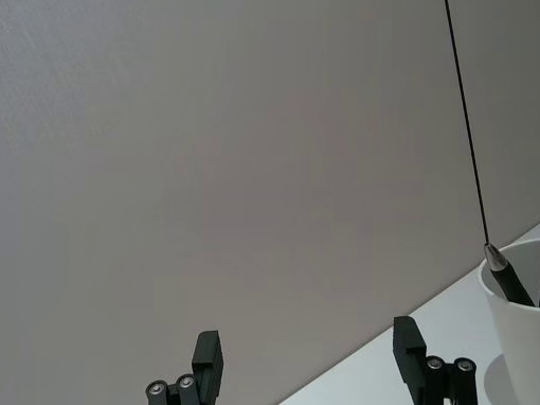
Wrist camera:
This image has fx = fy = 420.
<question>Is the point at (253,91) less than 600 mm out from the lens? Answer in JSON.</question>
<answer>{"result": true}</answer>
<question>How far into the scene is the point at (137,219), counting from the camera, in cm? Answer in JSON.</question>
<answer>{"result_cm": 30.1}</answer>
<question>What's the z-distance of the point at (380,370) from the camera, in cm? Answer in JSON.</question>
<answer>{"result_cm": 37.5}</answer>
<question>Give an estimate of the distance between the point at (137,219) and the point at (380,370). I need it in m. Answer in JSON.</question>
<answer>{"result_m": 0.251}</answer>
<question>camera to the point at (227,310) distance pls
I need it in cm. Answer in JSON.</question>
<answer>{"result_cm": 34.0}</answer>
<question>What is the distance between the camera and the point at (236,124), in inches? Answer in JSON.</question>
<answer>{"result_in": 12.8}</answer>
